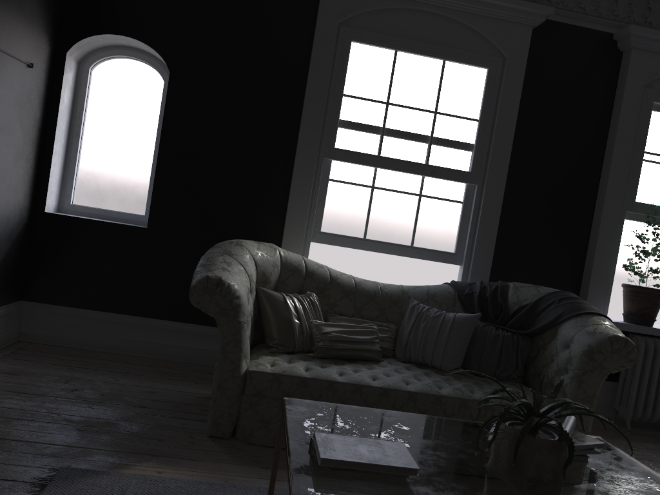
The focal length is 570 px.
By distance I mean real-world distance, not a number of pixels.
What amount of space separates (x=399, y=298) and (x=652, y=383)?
2.48 meters

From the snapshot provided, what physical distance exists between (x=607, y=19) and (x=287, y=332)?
4.03 meters

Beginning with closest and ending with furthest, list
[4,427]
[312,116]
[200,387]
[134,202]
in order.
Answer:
1. [4,427]
2. [200,387]
3. [312,116]
4. [134,202]

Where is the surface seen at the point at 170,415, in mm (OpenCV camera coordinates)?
(-996, 977, 3569)

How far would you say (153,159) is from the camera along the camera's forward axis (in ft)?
16.6

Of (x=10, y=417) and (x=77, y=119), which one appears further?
(x=77, y=119)

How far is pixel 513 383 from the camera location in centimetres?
395

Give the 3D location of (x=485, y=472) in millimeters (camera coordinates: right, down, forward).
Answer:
(523, 719, 1921)

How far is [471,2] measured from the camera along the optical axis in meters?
4.78

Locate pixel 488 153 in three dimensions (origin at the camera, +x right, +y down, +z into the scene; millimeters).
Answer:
(1390, -926, 4998)

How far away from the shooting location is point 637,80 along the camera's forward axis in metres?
5.06

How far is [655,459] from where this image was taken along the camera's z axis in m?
4.27

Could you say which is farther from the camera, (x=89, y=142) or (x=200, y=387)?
(x=89, y=142)

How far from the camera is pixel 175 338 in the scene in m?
4.87

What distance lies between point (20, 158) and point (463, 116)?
3.59m

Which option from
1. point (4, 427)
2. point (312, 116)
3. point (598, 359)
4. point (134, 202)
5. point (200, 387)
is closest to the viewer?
point (4, 427)

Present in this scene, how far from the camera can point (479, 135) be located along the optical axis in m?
4.96

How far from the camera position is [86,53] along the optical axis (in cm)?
491

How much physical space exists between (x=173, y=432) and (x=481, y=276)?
2.94m

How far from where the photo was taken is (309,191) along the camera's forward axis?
4799 mm

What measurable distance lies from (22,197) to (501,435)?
13.4ft

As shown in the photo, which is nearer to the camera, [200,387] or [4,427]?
[4,427]

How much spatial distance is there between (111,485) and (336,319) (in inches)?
78.9
